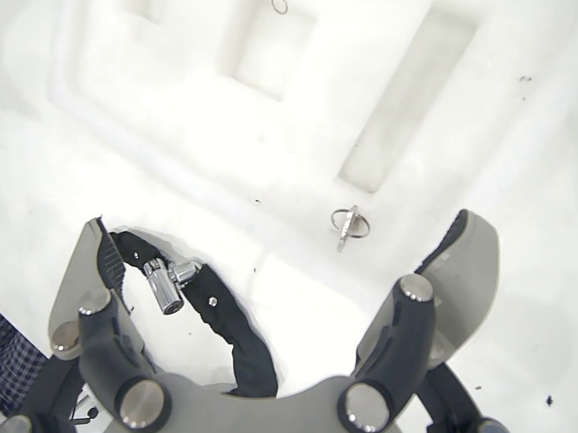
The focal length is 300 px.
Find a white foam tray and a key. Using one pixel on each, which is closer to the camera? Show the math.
White foam tray: pixel (188, 146), depth: about 19.8 cm
Key: pixel (349, 225), depth: about 16.5 cm
Depths: 16.5 < 19.8
Answer: key
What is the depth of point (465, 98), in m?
0.130
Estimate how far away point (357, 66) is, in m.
0.149
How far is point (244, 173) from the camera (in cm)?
18.5
